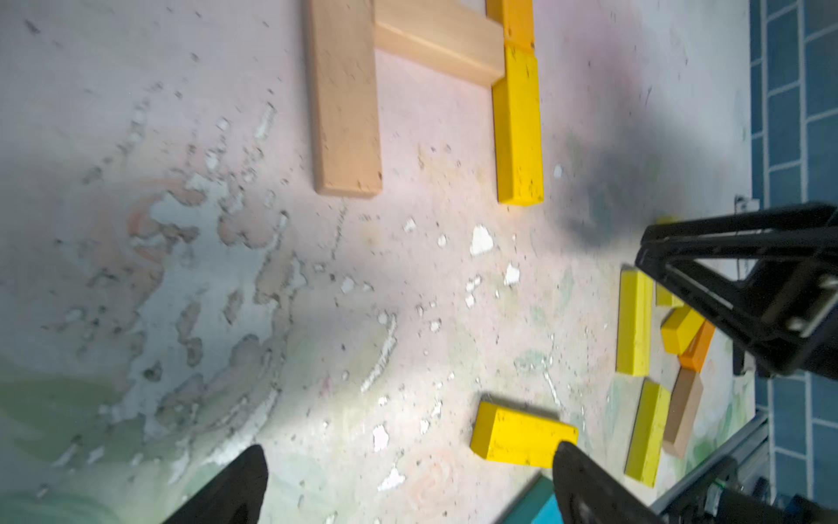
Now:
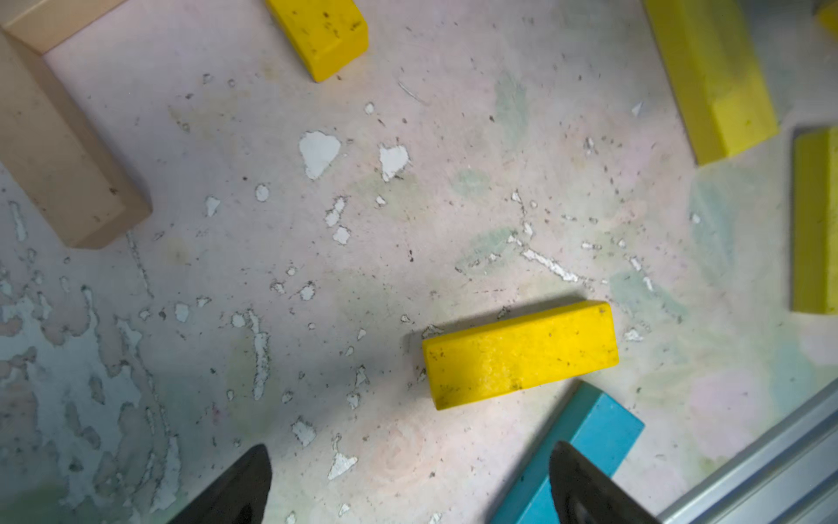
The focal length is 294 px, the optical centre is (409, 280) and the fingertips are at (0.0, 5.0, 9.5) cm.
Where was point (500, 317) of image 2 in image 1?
[522, 408]
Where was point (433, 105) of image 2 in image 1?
[539, 259]
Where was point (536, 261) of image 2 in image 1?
[547, 382]
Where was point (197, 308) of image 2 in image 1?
[360, 289]
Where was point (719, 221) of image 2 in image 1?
[614, 406]
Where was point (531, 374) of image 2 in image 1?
[535, 456]
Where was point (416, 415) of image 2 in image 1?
[455, 458]
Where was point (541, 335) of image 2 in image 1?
[548, 432]
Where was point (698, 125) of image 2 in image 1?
[624, 351]
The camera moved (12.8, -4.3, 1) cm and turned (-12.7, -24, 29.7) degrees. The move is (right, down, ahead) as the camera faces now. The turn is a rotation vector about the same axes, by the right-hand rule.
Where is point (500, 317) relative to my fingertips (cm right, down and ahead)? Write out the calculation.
Match in image 1: (522, 408)
Lens distortion: small
Without the rotation = (522, 408) rotated by (12.7, 24, -29.7) degrees = (739, 240)
Parallax in x = 739 - 500 = 239 px
Pixels from centre = 739 - 409 = 330 px
Depth = (focal length * move right - pixels from centre * move ahead) / parallax = (294 * 12.8 - 330 * 1) / 239 = (3763.2 - 330) / 239 = 3433.2 / 239 = 14.4 cm
Right of the camera = (x - centre x) * depth / focal length = (500 - 409) * 14.4 / 294 = 4.5 cm
Down from the camera = (y - centre y) * depth / focal length = (317 - 280) * 14.4 / 294 = 1.8 cm
From the fingertips = (right, down, depth) - fingertips = (4.5, 1.8, 14.4) - (0.0, 5.0, 9.5) = (4.5, -3.2, 4.9) cm
Between the fingers? no
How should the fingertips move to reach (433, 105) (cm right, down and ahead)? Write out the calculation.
Match in image 1: (539, 259)
Lens distortion: small
Without the rotation = (539, 259) rotated by (12.7, 24, -29.7) degrees = (682, 42)
Parallax in x = 682 - 433 = 249 px
Pixels from centre = 682 - 409 = 273 px
Depth = (focal length * move right - pixels from centre * move ahead) / parallax = (294 * 12.8 - 273 * 1) / 249 = (3763.2 - 273) / 249 = 3490.2 / 249 = 14.0 cm
Right of the camera: about 1.1 cm
Down from the camera: about -7.8 cm
From the fingertips = (right, down, depth) - fingertips = (1.1, -7.8, 14.0) - (0.0, 5.0, 9.5) = (1.1, -12.8, 4.5) cm
Between the fingers? no
